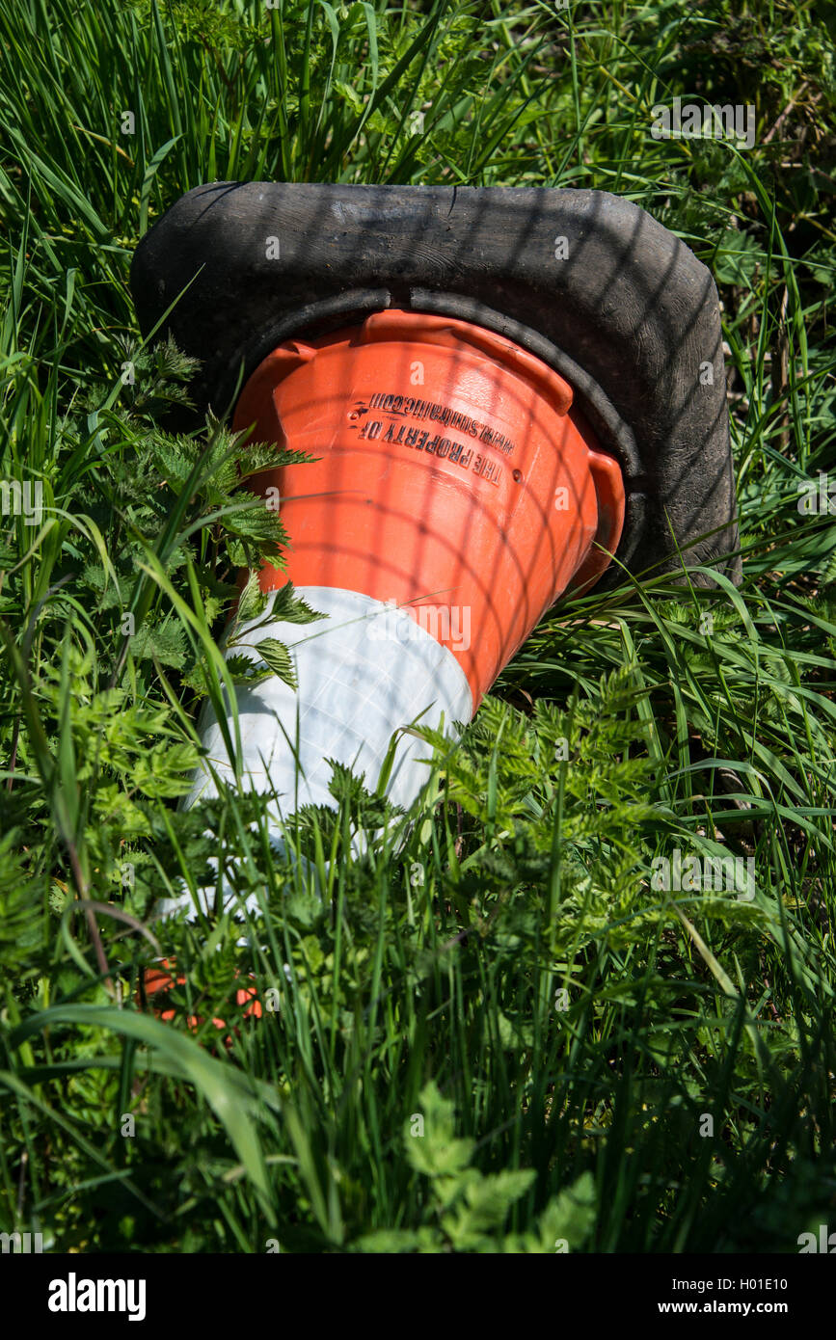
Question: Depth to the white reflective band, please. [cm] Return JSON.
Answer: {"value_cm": 96.6}

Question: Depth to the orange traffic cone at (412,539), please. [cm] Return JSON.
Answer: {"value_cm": 103.1}

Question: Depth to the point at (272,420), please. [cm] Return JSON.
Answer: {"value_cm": 113.1}

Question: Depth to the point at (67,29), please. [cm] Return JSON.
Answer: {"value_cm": 124.7}

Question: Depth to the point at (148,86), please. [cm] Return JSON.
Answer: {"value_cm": 123.4}

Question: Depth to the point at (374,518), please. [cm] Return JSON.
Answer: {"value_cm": 103.4}

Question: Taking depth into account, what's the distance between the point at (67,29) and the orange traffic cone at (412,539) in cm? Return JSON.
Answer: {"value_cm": 56.4}

